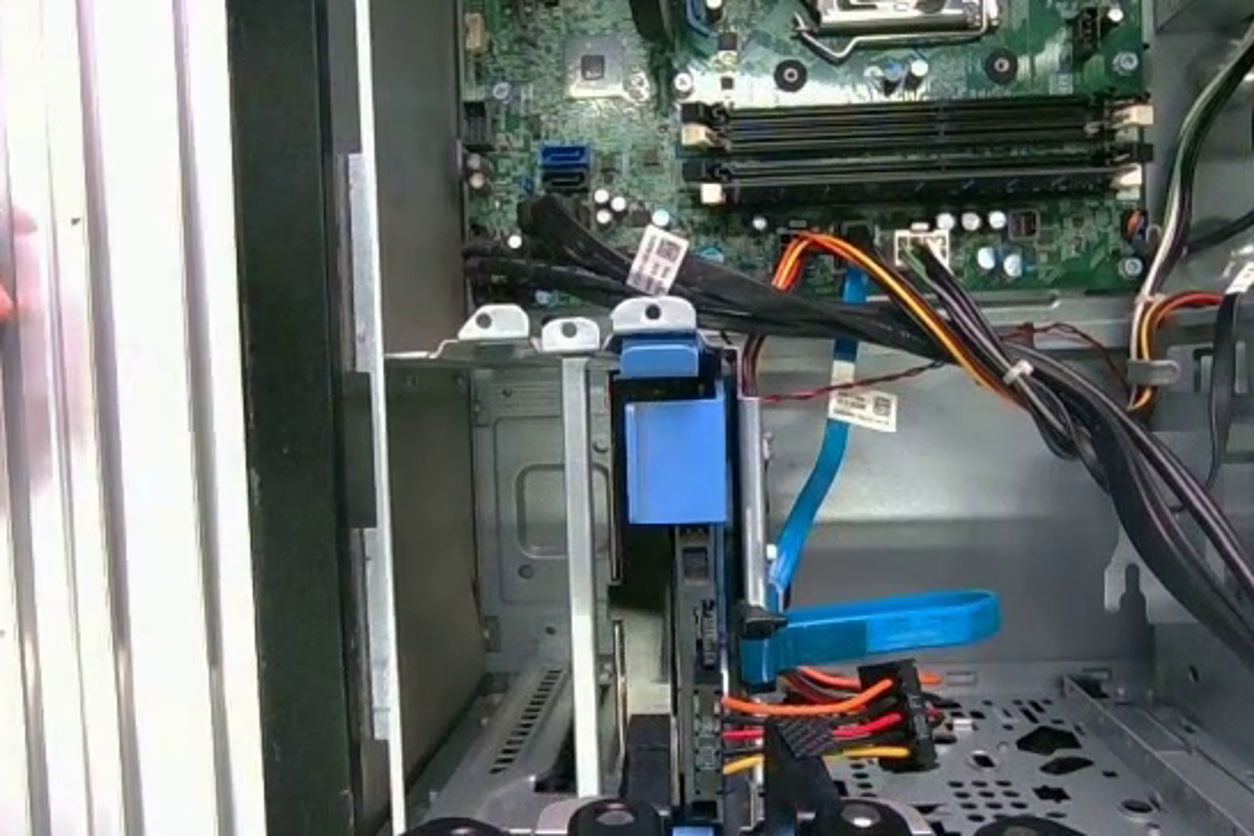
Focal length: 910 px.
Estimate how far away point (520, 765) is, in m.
0.256
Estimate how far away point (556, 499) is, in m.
0.350
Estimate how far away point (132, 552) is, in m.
0.368
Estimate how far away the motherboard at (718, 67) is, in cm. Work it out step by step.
Physical span ≈ 24.5 cm
Edges: (462, 67), (1144, 67)
Apparent span = 1144 - 462 = 682 px
Distance from the camera = focal length · physical span / apparent span = 910 · 24.5 / 682 = 32.7 cm
